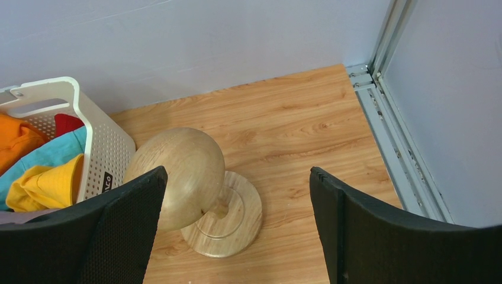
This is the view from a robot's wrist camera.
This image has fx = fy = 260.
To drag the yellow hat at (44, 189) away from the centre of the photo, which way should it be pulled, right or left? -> left
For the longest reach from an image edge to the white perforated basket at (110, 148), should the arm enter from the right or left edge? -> right
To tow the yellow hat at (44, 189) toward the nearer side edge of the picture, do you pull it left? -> yes
